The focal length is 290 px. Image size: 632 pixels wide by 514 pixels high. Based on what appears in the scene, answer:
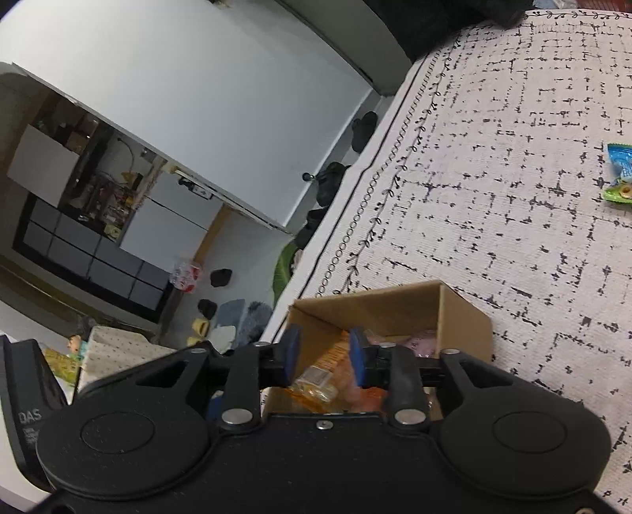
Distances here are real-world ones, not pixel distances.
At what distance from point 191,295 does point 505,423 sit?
2476mm

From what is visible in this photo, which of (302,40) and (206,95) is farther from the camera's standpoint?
(302,40)

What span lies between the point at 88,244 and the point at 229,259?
168.6cm

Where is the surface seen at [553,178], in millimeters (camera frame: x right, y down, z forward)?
(206, -74, 198)

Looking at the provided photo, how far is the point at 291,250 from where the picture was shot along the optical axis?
1.372m

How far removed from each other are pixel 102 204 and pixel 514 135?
9.691 feet

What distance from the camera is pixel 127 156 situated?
2181mm

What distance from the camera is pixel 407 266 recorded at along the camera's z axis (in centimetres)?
30.2

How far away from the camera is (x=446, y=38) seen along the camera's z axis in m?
0.378

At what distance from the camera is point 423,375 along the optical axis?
84mm

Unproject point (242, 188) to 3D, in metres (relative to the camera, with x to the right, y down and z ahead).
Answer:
(-0.362, -0.317, 1.238)

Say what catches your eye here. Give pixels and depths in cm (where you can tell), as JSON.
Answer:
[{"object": "blue-and-green snack packet", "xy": [620, 174]}, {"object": "orange packet", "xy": [319, 375], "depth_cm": 21.9}]

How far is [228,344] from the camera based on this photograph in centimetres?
142.1

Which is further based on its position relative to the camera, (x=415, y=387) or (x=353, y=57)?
(x=353, y=57)

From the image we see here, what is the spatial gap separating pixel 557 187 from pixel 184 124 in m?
1.240

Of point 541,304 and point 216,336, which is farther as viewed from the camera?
point 216,336

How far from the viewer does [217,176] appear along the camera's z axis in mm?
1165

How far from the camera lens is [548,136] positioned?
0.210m
